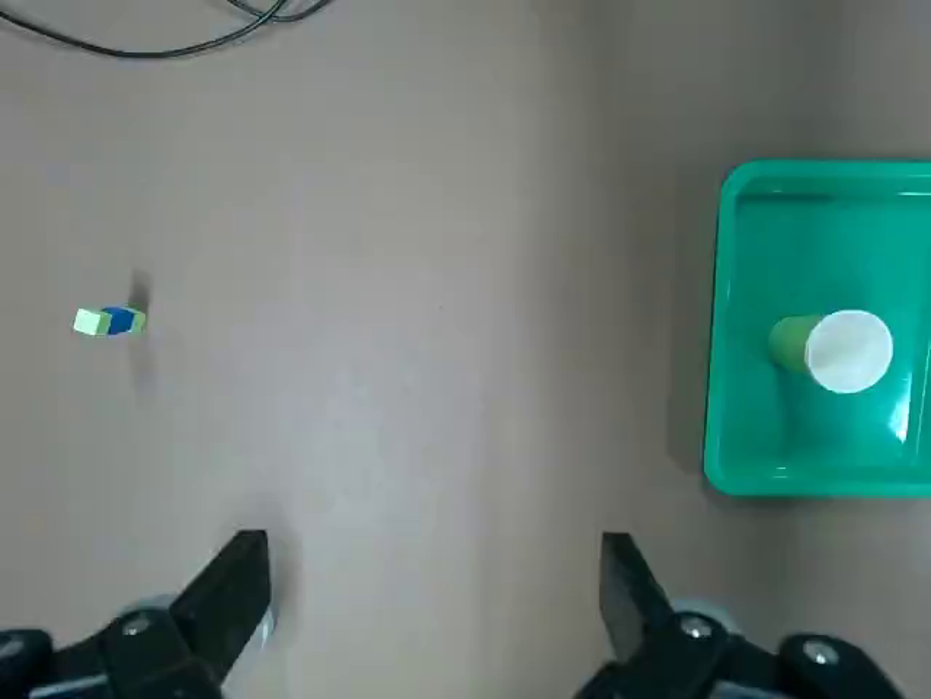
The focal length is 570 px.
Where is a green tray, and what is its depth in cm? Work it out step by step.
Position in the image: (819, 236)
Endpoints: (817, 162), (817, 494)
Apparent size = 494 - 162 = 332 px
True size ≈ 33.1 cm
Distance from the camera = focal length · true size / apparent size = 570 · 33.1 / 332 = 56.8 cm
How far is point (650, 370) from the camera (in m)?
0.589
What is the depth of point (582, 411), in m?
0.594
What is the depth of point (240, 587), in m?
0.124
